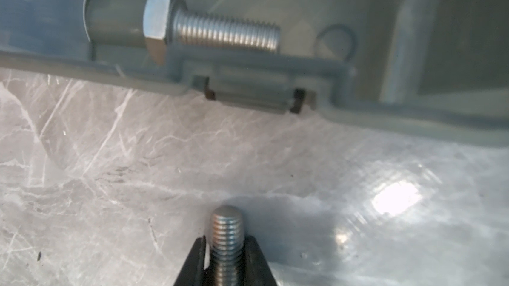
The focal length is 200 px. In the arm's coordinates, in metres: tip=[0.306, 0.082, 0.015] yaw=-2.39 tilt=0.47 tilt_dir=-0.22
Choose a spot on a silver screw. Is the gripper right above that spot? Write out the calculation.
Silver screw: at (228, 234)
Going straight down, the gripper lands at: (222, 248)
Error right in the image ≈ 0.004 m
Error up in the image ≈ 0.010 m
Image right, in the arm's axes = (cos(yaw), sin(yaw)) = (cos(-2.39), sin(-2.39)) = (-0.731, -0.683)
Image up, in the arm's axes = (-sin(yaw), cos(yaw)) = (0.683, -0.731)
Move = error right × image right + error up × image up = 0.004 × (-0.731, -0.683) + 0.010 × (0.683, -0.731) = (0.004, -0.010) m
Target = tip + move = (0.306, 0.082) + (0.004, -0.010) = (0.310, 0.072) m
Distance to move = √(0.004² + (-0.010)²) = 0.011 m
Lined up (within 0.02 m)? 0.011 < 0.02, so yes
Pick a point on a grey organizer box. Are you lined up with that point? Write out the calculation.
Grey organizer box: at (383, 90)
Going straight down, the gripper lands at: (222, 248)
Error right in the image ≈ 0.062 m
Error up in the image ≈ 0.066 m
Image right, in the arm's axes = (cos(yaw), sin(yaw)) = (cos(-2.39), sin(-2.39)) = (-0.731, -0.683)
Image up, in the arm's axes = (-sin(yaw), cos(yaw)) = (0.683, -0.731)
Move = error right × image right + error up × image up = 0.062 × (-0.731, -0.683) + 0.066 × (0.683, -0.731) = (0.000, -0.091) m
Target = tip + move = (0.306, 0.082) + (0.000, -0.091) = (0.306, -0.009) m
Distance to move = √(0.000² + (-0.091)²) = 0.091 m
Lined up (within 0.02 m)? 0.091 ≥ 0.02, so no
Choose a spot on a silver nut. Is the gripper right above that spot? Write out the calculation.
Silver nut: at (160, 4)
Going straight down, the gripper lands at: (222, 248)
Error right in the image ≈ -0.016 m
Error up in the image ≈ 0.093 m
Image right, in the arm's axes = (cos(yaw), sin(yaw)) = (cos(-2.39), sin(-2.39)) = (-0.731, -0.683)
Image up, in the arm's axes = (-sin(yaw), cos(yaw)) = (0.683, -0.731)
Move = error right × image right + error up × image up = -0.016 × (-0.731, -0.683) + 0.093 × (0.683, -0.731) = (0.075, -0.057) m
Target = tip + move = (0.306, 0.082) + (0.075, -0.057) = (0.381, 0.025) m
Distance to move = √(0.075² + (-0.057)²) = 0.094 m
Lined up (within 0.02 m)? 0.094 ≥ 0.02, so no
